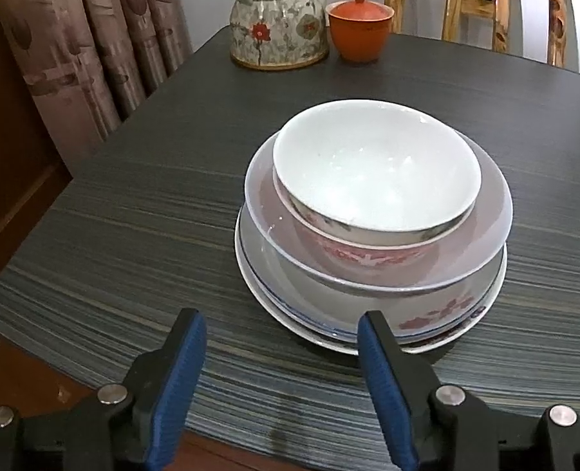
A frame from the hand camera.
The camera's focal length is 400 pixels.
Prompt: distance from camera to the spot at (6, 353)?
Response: About 75.7 cm.

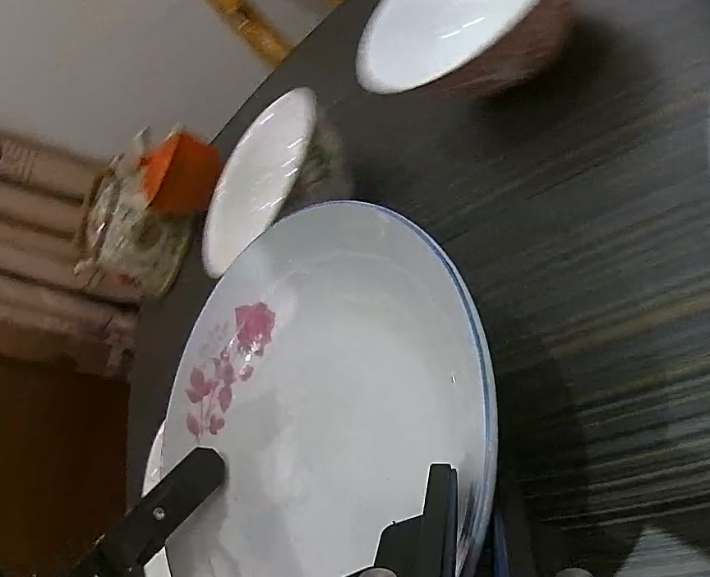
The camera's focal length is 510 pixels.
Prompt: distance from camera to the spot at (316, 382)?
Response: About 19.1 cm.

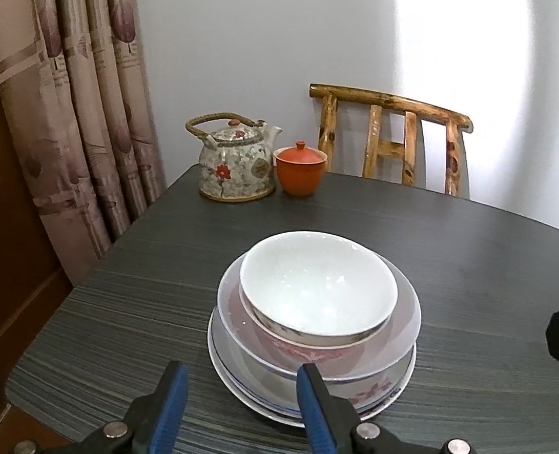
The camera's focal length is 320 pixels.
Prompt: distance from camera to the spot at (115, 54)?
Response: About 70.2 cm.

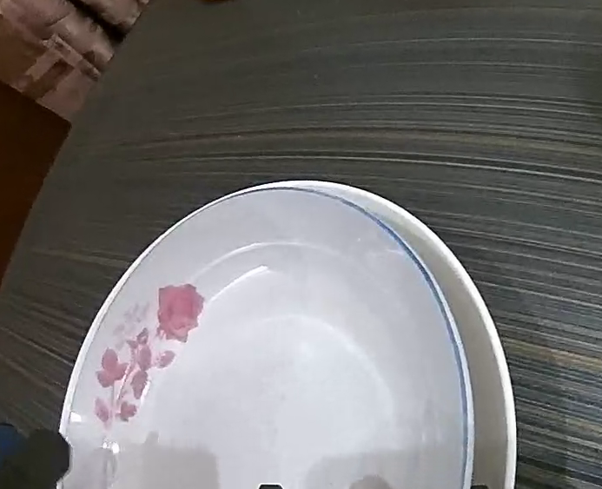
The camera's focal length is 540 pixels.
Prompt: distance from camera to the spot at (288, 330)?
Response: About 18.0 cm.

